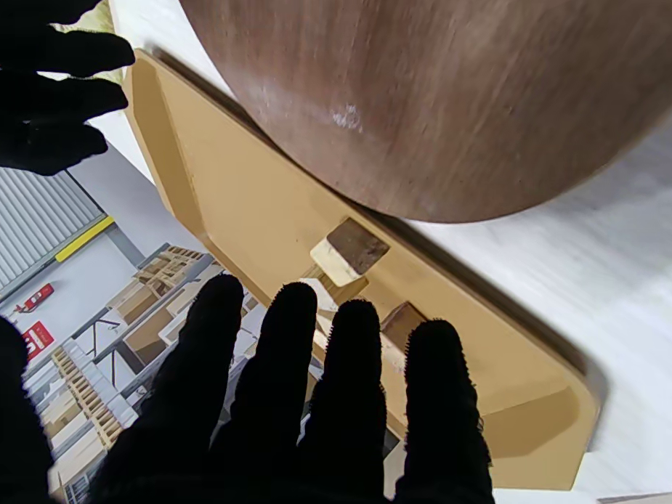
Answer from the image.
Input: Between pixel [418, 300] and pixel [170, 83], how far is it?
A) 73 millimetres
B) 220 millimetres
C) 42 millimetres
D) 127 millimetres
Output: B) 220 millimetres
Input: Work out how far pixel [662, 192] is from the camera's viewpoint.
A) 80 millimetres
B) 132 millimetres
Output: B) 132 millimetres
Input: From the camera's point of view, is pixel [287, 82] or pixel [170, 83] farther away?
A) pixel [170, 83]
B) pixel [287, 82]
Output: A) pixel [170, 83]
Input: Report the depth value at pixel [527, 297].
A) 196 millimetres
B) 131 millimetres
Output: A) 196 millimetres
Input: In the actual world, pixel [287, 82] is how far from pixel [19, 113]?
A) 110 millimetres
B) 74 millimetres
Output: A) 110 millimetres
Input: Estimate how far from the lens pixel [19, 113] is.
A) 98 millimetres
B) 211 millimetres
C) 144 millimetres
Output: C) 144 millimetres
